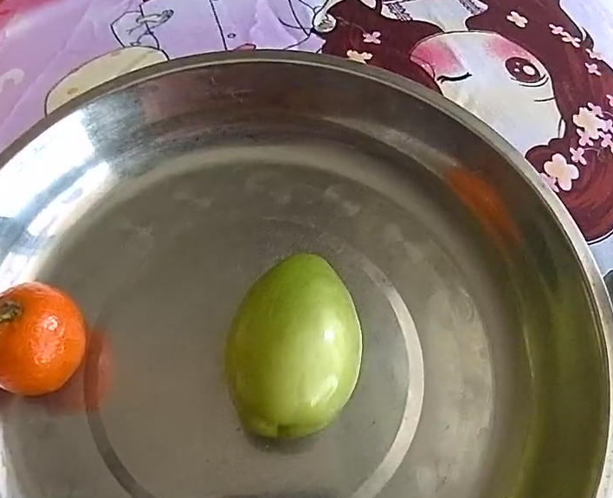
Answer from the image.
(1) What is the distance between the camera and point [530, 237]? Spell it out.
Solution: Eighteen centimetres.
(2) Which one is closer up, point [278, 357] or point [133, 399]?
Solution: Point [278, 357].
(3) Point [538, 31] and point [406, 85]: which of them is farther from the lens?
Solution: Point [538, 31].
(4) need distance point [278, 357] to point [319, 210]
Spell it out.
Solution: Eight centimetres.
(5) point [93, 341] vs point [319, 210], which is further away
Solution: Point [319, 210].
